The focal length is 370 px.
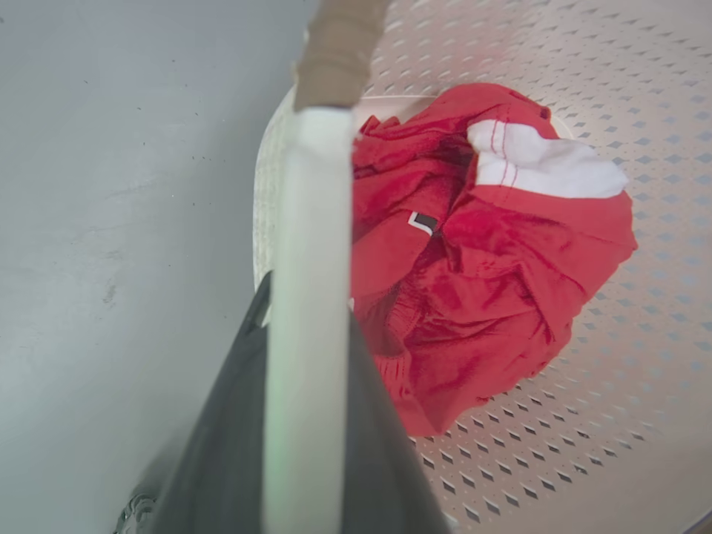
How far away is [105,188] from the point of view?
0.321 m

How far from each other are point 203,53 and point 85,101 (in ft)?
0.403

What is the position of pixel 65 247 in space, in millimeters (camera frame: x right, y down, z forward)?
(-280, -19, 314)

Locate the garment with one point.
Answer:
(475, 275)

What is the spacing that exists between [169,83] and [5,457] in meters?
0.408

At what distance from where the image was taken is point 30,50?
289 millimetres

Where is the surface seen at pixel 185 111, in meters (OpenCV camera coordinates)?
(-0.164, -0.150, 0.326)

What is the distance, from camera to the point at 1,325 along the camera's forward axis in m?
0.298

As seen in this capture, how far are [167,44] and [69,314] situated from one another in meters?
0.282

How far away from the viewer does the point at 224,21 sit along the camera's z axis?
1.097 ft

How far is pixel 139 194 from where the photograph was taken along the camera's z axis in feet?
1.085

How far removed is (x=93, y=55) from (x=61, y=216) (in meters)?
0.160

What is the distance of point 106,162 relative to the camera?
12.59 inches

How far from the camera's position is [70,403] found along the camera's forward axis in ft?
1.057

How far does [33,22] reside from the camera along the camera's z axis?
0.288m
